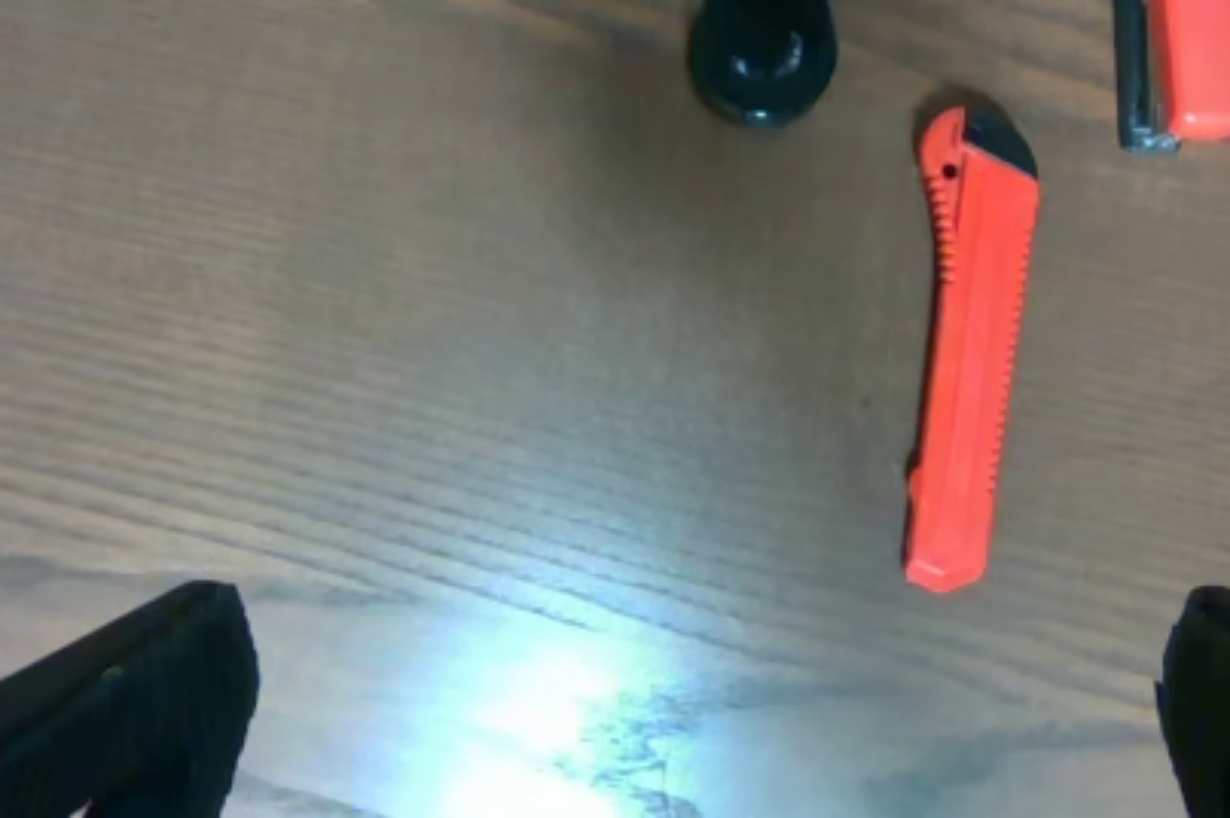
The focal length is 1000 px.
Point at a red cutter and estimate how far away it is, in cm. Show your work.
Position in the image: (975, 154)
Edge pixels: (964, 585), (982, 106)
Span in the image = √((982 − 964)² + (585 − 106)²) = 479 px
Real span ≈ 14.8 cm
Distance from the camera = focal length × real span ÷ span in the image = 1000 × 14.8 ÷ 479 = 30.9 cm
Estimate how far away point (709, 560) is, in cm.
30.9
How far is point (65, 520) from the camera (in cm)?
30.3
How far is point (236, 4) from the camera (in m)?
0.319
